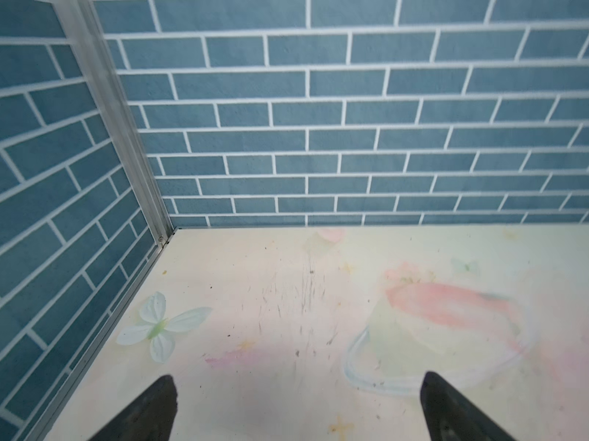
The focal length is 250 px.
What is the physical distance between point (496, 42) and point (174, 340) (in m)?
0.591

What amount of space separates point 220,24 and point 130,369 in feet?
1.465

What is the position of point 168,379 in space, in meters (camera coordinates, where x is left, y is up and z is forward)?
(0.046, -0.054, 0.086)

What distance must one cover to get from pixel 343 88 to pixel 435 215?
312 millimetres

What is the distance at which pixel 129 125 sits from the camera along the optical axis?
1.463ft

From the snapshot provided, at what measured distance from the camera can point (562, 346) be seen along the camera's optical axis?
0.289 metres

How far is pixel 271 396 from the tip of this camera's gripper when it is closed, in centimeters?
20.2

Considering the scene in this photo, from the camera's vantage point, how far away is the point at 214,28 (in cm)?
38.0

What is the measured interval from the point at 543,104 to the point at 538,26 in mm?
111

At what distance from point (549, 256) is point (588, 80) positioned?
0.846ft

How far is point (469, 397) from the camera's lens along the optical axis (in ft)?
0.805

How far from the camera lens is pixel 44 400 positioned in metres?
0.296

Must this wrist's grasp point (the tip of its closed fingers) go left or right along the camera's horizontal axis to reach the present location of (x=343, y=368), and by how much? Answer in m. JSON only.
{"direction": "right", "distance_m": 0.057}

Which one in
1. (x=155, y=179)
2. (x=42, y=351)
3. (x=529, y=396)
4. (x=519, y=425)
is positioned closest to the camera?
(x=519, y=425)

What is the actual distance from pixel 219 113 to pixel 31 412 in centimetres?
45.5

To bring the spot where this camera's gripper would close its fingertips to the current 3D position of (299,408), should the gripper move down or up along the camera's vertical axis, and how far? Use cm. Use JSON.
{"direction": "down", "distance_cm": 12.3}

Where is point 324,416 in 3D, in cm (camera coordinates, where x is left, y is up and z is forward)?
(-3.1, -18.5, 23.5)

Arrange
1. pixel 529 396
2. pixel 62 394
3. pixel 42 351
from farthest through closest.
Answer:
pixel 42 351, pixel 62 394, pixel 529 396

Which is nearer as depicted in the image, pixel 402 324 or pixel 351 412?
pixel 351 412

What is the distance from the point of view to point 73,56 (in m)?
0.377

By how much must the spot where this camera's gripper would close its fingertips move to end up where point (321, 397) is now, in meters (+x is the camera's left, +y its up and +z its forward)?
(-0.029, -0.117, 0.160)

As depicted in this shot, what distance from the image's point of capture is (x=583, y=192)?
1.607 feet

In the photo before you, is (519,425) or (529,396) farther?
(529,396)

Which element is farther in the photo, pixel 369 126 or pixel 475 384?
pixel 369 126

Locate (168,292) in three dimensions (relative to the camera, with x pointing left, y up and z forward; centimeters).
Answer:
(19.7, -10.5, 37.9)

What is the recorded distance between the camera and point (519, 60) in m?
0.386

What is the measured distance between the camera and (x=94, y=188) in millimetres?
405
